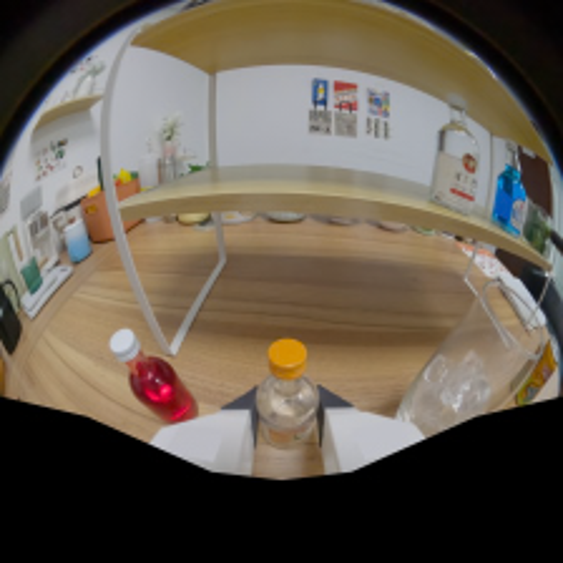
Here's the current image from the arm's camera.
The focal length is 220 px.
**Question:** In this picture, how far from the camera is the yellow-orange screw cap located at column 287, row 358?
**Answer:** 9.3 cm

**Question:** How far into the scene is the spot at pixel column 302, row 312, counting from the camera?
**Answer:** 26.3 cm

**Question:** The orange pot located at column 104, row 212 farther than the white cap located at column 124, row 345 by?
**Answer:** 32.4 cm

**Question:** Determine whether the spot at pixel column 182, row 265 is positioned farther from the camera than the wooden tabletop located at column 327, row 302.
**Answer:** yes

